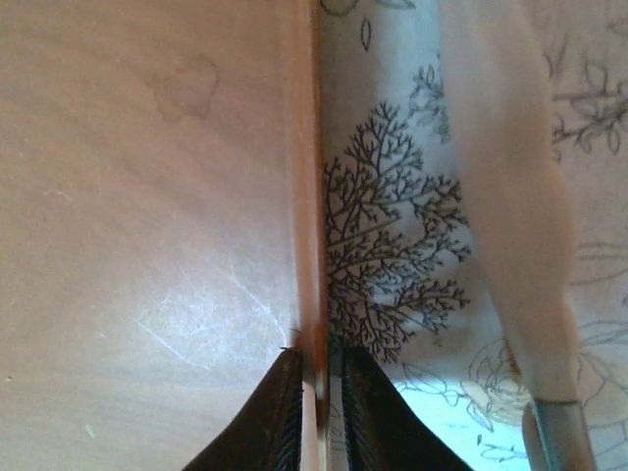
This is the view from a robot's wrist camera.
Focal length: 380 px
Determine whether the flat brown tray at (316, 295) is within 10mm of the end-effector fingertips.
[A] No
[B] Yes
A
